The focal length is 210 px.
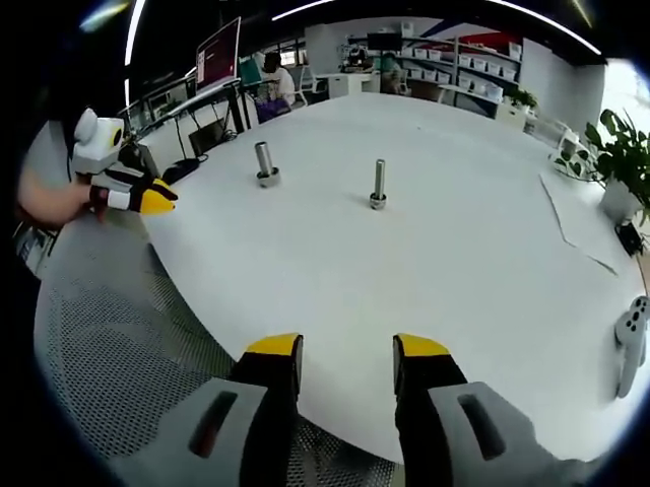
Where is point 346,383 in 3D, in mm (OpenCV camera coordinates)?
(7, 99, 128)

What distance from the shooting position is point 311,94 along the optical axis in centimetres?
315.4

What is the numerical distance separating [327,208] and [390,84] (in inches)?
170.69

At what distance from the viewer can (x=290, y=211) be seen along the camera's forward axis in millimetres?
262

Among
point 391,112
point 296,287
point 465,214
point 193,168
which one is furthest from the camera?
point 391,112

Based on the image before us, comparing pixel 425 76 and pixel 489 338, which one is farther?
pixel 425 76

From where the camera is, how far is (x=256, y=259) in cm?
21.3

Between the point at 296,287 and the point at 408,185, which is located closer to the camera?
the point at 296,287

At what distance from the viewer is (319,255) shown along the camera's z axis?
0.691 ft

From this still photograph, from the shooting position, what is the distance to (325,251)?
21.4 cm

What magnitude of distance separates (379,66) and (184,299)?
4.408 meters

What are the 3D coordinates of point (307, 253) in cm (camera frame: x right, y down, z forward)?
(-3.0, 1.0, 21.3)

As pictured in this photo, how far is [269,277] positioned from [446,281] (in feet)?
0.543

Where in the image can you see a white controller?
[632, 340]

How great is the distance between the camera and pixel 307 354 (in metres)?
0.145

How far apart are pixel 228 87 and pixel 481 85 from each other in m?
3.262

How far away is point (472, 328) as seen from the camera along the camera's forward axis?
5.63 inches

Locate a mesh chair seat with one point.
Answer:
(112,336)

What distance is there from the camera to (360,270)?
0.639ft

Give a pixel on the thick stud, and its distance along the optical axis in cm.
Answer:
[265, 162], 28.7 cm
